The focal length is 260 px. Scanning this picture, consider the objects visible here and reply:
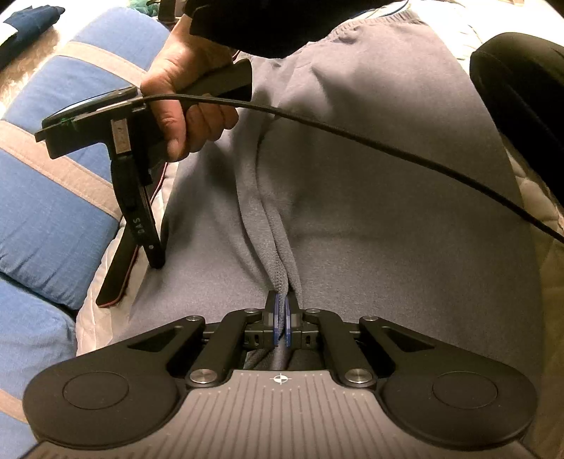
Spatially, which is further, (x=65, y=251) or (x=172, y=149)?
(x=65, y=251)

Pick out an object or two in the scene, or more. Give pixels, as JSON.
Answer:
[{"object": "grey fleece garment", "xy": [370, 184]}]

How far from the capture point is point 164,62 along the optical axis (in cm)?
15.2

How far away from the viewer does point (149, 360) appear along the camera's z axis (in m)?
0.063

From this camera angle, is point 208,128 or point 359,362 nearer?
point 359,362

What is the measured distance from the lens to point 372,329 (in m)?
0.085

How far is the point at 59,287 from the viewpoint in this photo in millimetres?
305

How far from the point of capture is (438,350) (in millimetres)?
64

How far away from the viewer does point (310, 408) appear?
1.97 inches

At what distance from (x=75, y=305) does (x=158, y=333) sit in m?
0.385

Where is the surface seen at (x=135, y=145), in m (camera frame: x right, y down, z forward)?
(-0.105, -0.071, 0.164)

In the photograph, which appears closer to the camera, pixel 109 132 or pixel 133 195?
pixel 109 132

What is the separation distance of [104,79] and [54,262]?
0.315 metres

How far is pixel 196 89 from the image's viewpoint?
17.1 centimetres

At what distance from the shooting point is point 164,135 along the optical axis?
17.0 centimetres

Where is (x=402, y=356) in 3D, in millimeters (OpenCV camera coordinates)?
(34, 32, 64)

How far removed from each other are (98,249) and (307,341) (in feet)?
1.279

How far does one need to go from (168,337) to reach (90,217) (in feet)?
1.201
